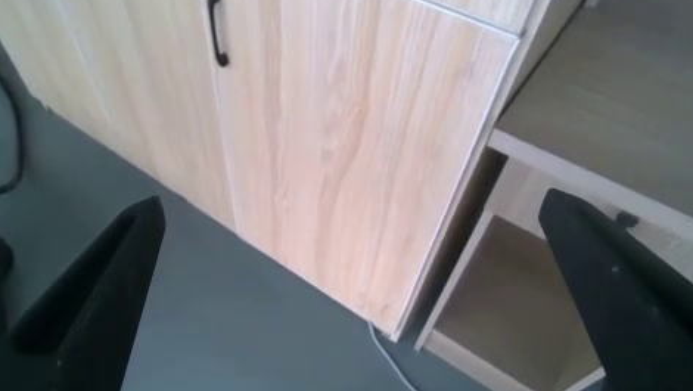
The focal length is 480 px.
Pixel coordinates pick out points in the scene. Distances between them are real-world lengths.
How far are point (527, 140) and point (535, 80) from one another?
0.11 m

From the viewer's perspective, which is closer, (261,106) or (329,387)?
(261,106)

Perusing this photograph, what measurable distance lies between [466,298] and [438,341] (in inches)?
4.39

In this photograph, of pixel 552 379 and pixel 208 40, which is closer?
pixel 208 40

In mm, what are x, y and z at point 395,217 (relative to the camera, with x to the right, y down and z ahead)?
(79, 38, 791)

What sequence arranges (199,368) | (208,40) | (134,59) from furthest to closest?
(199,368)
(134,59)
(208,40)

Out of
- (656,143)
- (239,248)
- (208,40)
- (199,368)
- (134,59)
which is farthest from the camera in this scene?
(239,248)

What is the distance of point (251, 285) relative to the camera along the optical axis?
118.1 centimetres

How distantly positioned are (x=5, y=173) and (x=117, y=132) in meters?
0.39

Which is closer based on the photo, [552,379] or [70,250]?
[552,379]

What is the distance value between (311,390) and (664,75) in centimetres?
84.1

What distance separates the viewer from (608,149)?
584 millimetres

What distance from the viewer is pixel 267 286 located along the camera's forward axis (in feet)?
3.88

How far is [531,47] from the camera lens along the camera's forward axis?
0.54m

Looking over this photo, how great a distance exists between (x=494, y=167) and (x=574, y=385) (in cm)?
46.4

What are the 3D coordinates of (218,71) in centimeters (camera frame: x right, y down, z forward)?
(-20.4, -19.8, 78.8)

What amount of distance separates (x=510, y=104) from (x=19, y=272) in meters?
1.11

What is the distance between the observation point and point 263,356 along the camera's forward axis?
107.4 cm

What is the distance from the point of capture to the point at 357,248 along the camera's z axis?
2.977 ft

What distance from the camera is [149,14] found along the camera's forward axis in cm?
79.3

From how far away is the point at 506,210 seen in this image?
677mm

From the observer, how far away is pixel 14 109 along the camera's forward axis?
1.38 metres

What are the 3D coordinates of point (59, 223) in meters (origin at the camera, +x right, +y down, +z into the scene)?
(-0.718, 0.070, 1.171)
